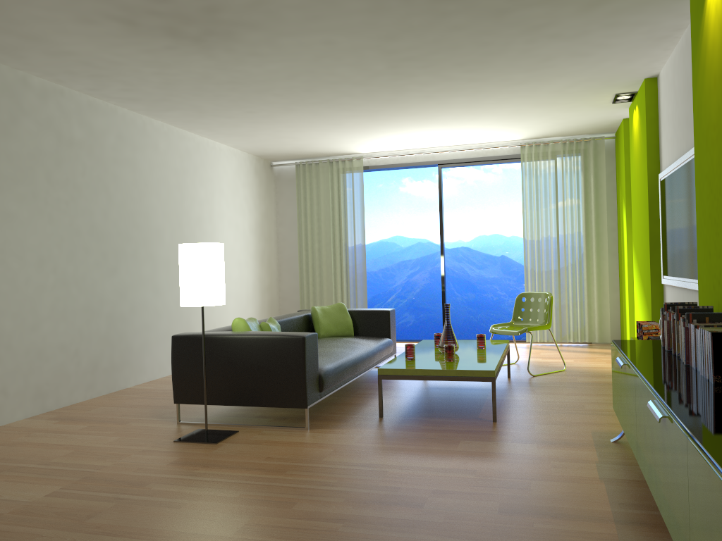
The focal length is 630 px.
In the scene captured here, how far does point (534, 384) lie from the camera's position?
5389mm

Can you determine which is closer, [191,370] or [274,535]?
[274,535]

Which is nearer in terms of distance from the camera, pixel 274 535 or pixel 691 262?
pixel 274 535

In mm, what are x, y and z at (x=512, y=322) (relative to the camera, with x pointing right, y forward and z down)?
(1545, 6388, 537)

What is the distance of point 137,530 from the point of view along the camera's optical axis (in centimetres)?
259

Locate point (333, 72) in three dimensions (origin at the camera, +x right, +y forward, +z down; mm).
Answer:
(-224, 5021, -1594)

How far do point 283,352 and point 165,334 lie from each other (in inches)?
109

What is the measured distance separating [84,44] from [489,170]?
36.9 ft

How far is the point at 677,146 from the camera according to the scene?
4.69 meters

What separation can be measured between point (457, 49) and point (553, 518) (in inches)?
131

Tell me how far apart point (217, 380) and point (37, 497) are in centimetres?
143

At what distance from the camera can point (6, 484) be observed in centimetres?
322

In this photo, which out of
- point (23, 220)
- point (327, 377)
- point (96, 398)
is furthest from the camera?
point (96, 398)

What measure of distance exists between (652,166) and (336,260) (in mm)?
4463

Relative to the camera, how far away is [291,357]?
4.12 m

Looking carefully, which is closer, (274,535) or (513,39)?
(274,535)

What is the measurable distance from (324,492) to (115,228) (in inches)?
148

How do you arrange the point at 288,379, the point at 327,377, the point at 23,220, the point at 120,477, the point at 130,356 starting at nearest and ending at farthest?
the point at 120,477 < the point at 288,379 < the point at 327,377 < the point at 23,220 < the point at 130,356

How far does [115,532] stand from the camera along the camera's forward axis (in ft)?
8.42

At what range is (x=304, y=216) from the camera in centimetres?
892

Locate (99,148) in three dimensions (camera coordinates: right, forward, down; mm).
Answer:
(-2332, 5567, -1089)

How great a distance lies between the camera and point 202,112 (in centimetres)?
615

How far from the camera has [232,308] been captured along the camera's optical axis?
782 cm
